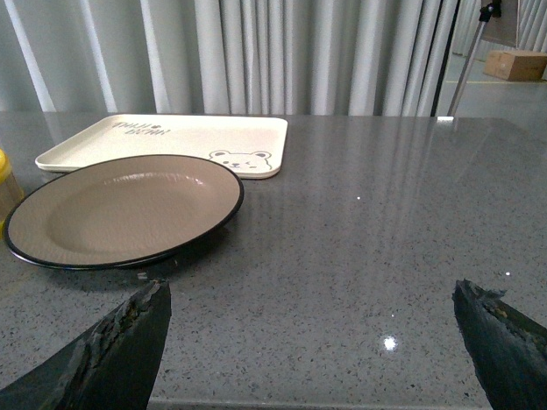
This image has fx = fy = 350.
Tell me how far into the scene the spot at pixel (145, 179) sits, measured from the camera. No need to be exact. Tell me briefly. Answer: Along the camera's viewing axis, the spot at pixel (145, 179) is 0.43 m out.
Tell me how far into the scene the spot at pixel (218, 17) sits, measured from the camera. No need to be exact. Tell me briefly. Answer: Along the camera's viewing axis, the spot at pixel (218, 17) is 0.71 m out.
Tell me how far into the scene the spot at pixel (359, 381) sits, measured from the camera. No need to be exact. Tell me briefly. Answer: Along the camera's viewing axis, the spot at pixel (359, 381) is 0.23 m out.
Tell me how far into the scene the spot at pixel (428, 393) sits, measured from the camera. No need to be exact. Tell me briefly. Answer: Along the camera's viewing axis, the spot at pixel (428, 393) is 0.22 m out.
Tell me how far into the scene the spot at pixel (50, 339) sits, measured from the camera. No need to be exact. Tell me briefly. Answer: Along the camera's viewing axis, the spot at pixel (50, 339) is 0.26 m out.
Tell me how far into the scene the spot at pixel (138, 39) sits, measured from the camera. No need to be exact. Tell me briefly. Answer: Along the camera's viewing axis, the spot at pixel (138, 39) is 0.77 m out.
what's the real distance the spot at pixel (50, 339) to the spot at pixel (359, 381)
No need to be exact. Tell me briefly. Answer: The distance from the spot at pixel (50, 339) to the spot at pixel (359, 381) is 0.23 m.
